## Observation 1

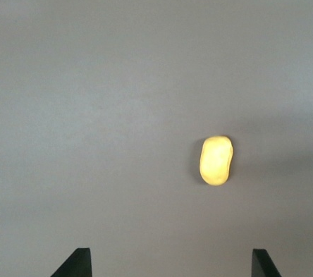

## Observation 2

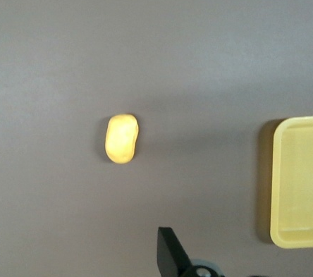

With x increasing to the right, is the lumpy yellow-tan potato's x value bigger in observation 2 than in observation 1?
No

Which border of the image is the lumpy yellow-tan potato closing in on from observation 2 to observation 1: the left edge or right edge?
Right edge

